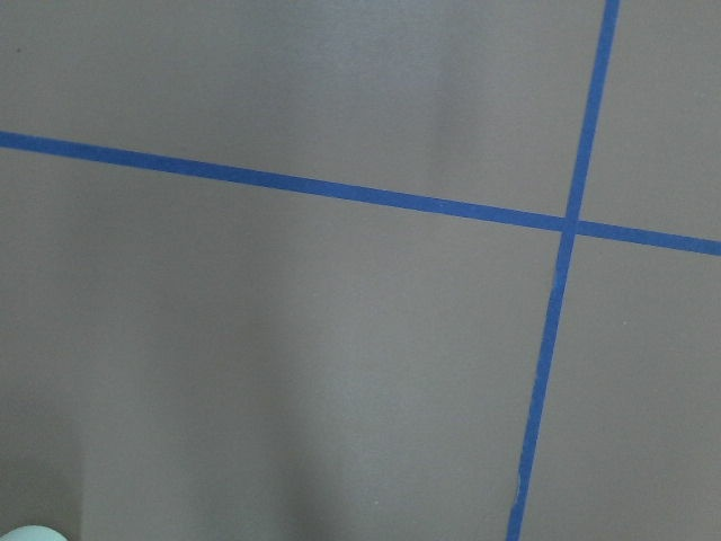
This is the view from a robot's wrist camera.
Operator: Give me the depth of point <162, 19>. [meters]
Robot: 0.336 m.
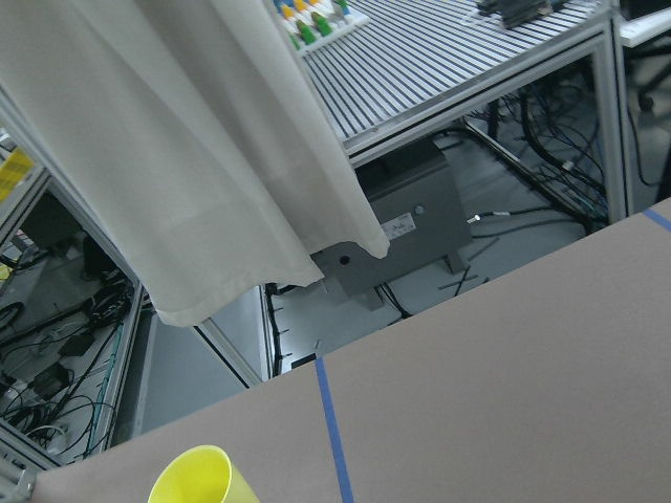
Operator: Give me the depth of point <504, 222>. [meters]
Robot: 1.724 m.
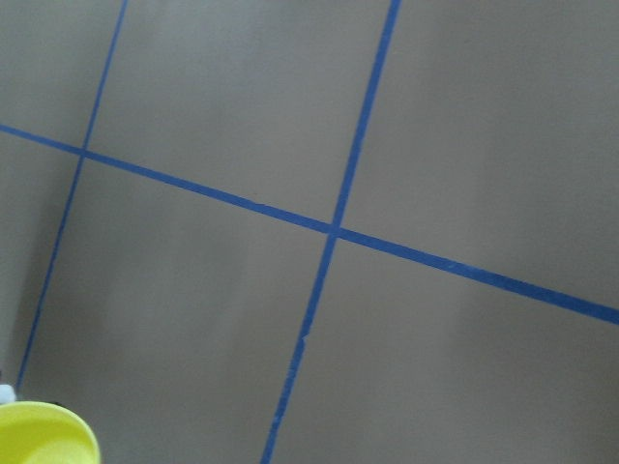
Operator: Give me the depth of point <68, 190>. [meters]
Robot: 0.625 m.
